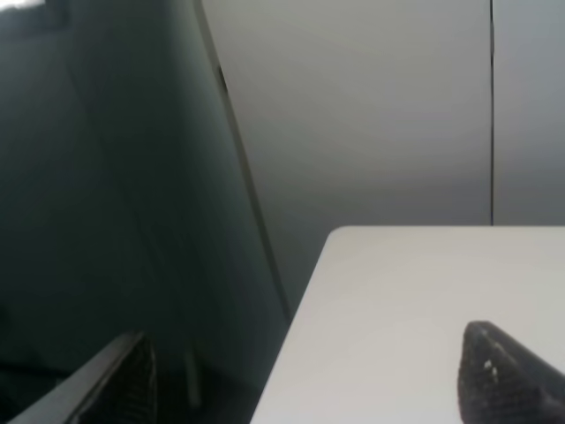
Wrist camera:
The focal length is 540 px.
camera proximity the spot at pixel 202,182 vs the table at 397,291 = The table at 397,291.
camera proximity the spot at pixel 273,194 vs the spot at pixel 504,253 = The spot at pixel 504,253.
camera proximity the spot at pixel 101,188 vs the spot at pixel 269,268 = The spot at pixel 101,188.
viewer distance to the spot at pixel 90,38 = 0.825m.
